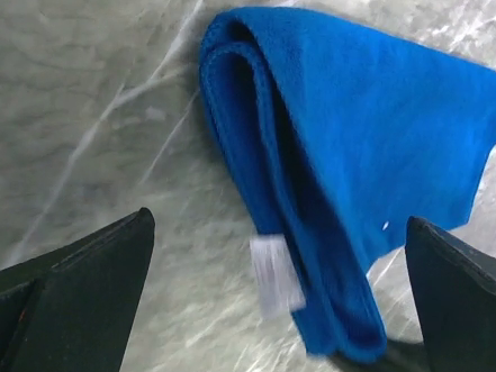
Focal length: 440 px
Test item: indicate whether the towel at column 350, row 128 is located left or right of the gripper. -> right
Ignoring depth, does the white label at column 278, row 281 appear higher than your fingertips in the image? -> no
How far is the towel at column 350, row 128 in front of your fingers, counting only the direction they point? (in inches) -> roughly 3.5 inches
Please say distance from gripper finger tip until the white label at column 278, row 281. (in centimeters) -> roughly 2.1 centimeters
